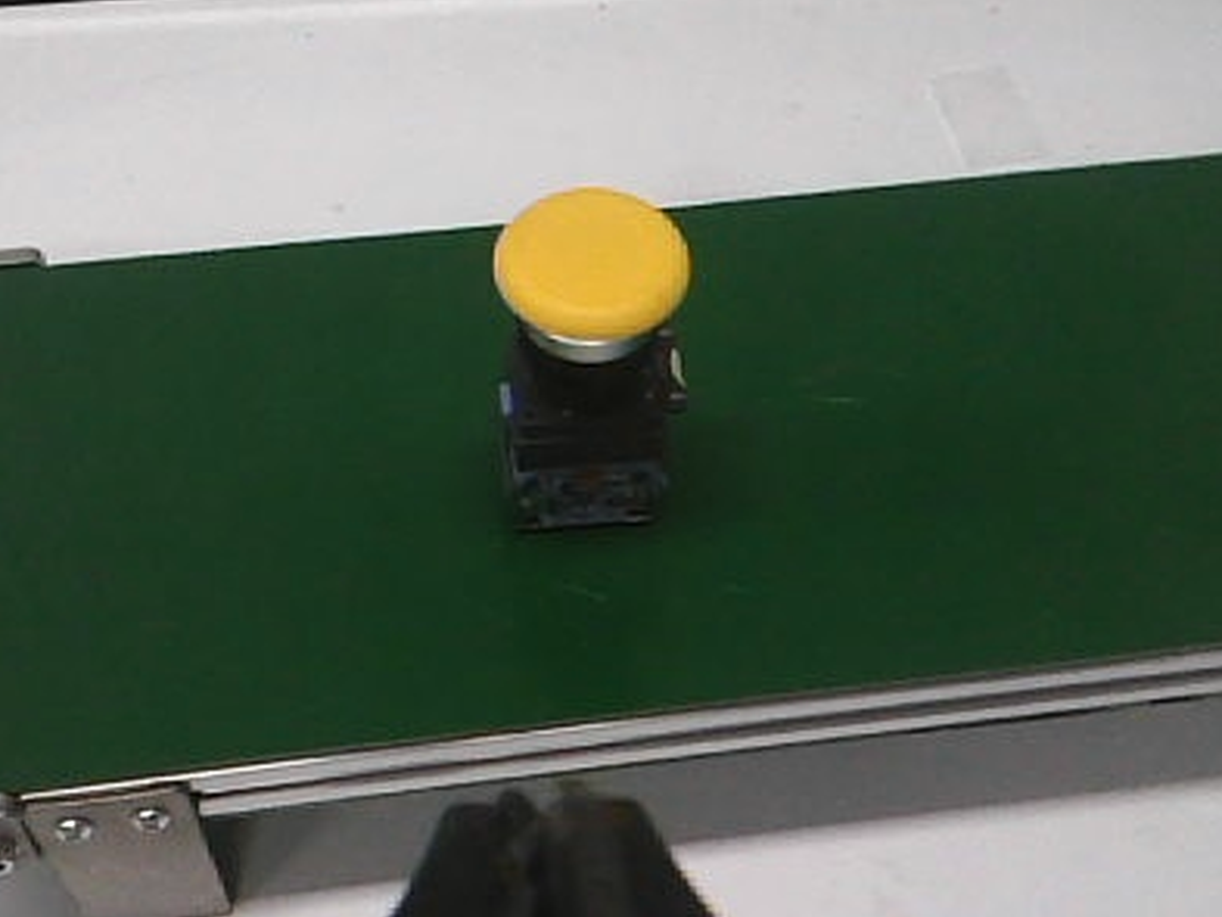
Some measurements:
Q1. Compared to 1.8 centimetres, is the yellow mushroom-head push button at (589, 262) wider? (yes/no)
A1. yes

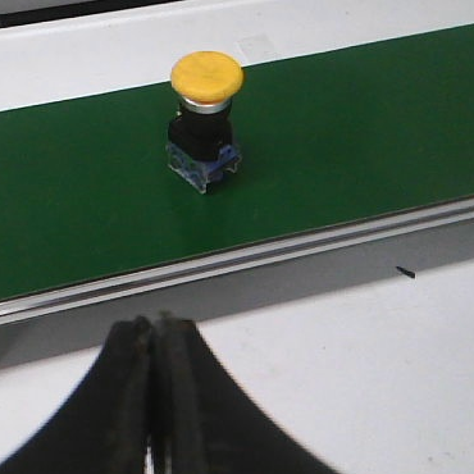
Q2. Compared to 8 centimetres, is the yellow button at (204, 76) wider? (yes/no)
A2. no

